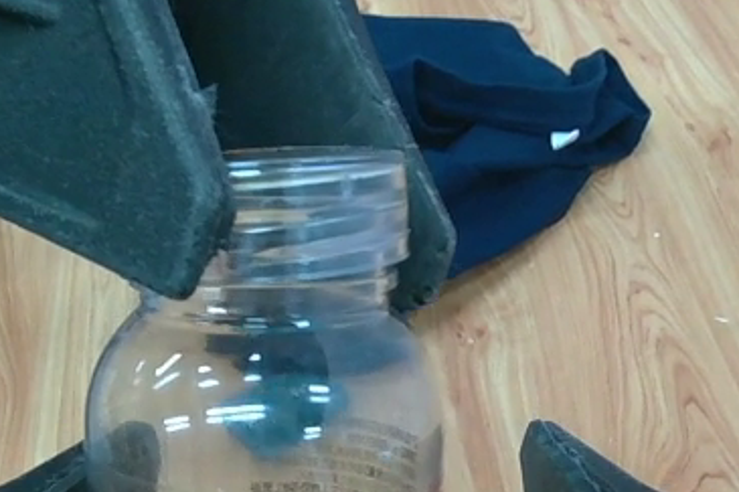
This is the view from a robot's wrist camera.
**How far away is the bottle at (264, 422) from the hand's fingertips (centimeters)? Format: JSON**
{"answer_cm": 5.7}

